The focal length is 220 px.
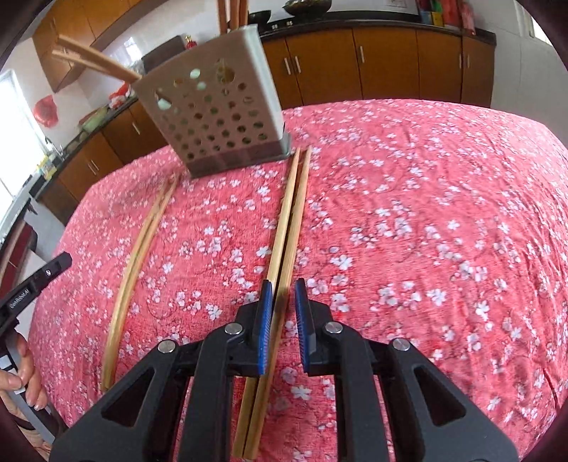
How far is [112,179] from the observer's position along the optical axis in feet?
1.262

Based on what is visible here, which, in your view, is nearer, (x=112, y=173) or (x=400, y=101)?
(x=400, y=101)

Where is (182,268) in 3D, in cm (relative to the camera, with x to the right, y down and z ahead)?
(-8.6, 3.2, 17.0)

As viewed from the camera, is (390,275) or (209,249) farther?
(209,249)

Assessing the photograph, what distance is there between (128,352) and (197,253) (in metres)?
0.114

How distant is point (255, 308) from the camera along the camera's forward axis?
9.7 cm

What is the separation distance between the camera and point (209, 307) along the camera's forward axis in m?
0.143

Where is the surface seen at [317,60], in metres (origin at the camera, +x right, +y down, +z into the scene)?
(0.193, -0.968, 0.956)

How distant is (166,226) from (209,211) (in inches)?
2.22

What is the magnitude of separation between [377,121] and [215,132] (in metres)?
0.197

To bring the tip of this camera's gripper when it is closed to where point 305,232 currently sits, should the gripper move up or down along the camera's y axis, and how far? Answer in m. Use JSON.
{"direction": "up", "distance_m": 0.035}

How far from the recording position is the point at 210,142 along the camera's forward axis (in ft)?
0.703

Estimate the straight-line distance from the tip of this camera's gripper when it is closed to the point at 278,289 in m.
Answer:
0.011

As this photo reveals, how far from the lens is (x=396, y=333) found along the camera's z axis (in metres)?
0.103

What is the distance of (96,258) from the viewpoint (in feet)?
0.736

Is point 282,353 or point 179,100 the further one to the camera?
point 179,100

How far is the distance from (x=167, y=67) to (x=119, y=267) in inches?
8.48

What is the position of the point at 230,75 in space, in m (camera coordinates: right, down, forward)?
(-0.046, -0.134, 0.151)

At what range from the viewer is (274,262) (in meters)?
0.147

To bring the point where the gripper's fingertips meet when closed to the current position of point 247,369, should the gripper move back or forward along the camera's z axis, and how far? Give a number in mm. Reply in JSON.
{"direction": "back", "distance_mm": 63}

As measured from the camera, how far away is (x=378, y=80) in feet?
3.342

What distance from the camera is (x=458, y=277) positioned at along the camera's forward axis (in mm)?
107

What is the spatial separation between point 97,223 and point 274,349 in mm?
377

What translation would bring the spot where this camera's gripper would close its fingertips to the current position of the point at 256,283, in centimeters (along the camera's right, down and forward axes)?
(-2.0, 0.0, 1.7)

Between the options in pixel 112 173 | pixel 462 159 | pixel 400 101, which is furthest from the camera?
pixel 112 173

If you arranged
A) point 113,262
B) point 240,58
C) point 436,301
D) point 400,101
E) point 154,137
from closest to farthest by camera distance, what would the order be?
point 436,301
point 240,58
point 113,262
point 400,101
point 154,137

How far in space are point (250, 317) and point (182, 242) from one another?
0.131m
